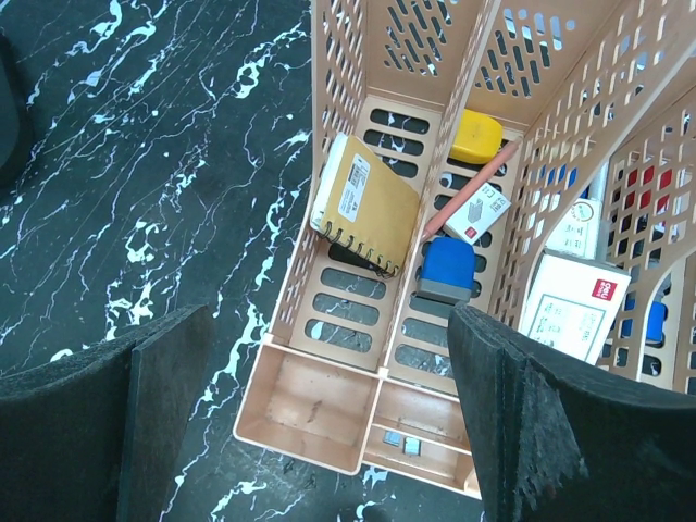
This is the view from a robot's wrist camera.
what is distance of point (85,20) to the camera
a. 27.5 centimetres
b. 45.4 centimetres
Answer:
b
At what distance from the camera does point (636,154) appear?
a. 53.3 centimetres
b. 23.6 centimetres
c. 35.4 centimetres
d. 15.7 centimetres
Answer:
c
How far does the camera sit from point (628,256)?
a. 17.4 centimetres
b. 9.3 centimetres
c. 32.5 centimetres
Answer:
c
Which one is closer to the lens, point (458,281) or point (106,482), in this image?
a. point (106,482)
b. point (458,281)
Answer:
a
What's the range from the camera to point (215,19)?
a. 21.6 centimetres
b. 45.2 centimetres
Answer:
b
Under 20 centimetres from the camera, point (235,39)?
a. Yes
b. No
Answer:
b
